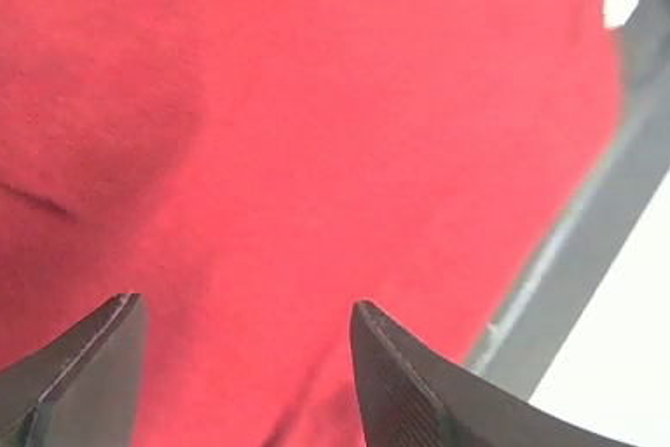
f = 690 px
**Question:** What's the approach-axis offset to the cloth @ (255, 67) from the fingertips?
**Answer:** Around 7.8 cm

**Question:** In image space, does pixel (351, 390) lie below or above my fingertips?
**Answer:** Below

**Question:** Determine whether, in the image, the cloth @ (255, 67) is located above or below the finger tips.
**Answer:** Above

